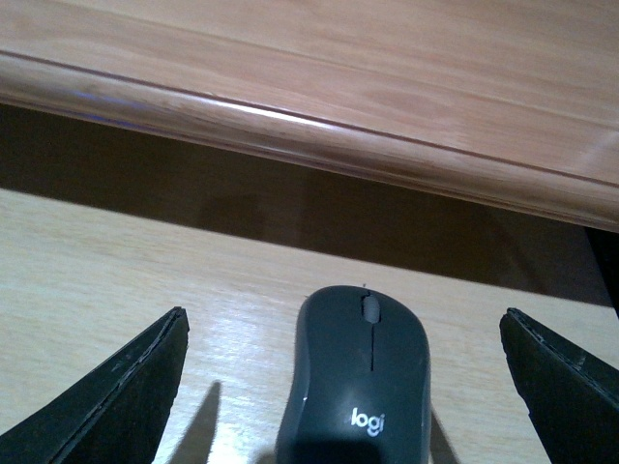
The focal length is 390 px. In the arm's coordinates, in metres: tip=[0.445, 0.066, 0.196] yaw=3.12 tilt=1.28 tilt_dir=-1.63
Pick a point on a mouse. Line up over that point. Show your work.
Mouse: pixel (352, 386)
Spot straight below the gripper: (317, 379)
Offset right in the image ≈ 0.011 m
Offset up in the image ≈ -0.002 m
Image right, in the arm's axes = (cos(yaw), sin(yaw)) = (cos(3.12), sin(3.12)) = (-1.000, 0.022)
Image up, in the arm's axes = (-sin(yaw), cos(yaw)) = (-0.022, -1.000)
Move = offset right · image right + offset up · image up = 0.011 · (-1.000, 0.022) + (-0.002) · (-0.022, -1.000) = (-0.011, 0.002) m
Goal = tip + move = (0.445, 0.066) + (-0.011, 0.002) = (0.434, 0.068) m
Length of the move = √((-0.011)² + 0.002²) = 0.011 m
Already lined up (within 0.02 m)? 0.011 < 0.02, so yes
